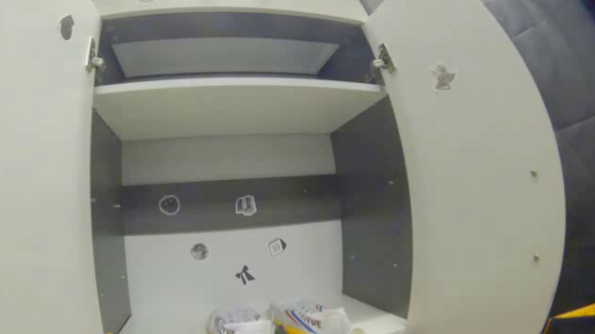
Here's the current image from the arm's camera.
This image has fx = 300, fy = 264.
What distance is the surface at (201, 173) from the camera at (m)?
0.649 meters.
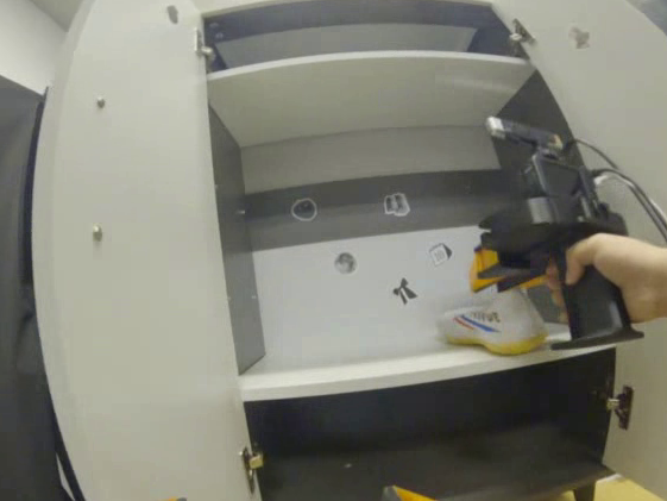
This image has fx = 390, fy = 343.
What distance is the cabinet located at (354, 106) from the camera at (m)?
0.687 meters.
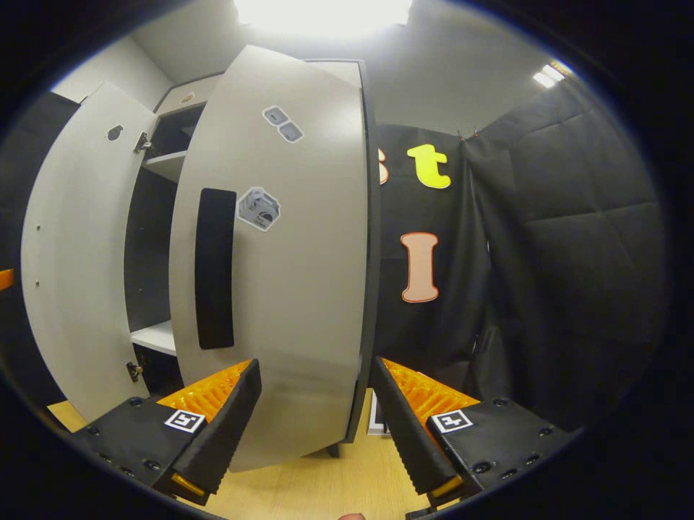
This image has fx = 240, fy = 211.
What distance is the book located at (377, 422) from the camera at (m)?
0.534 meters.
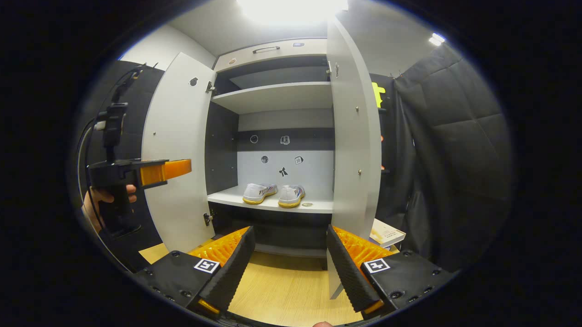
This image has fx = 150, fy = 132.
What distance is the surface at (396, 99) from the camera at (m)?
0.841 meters.
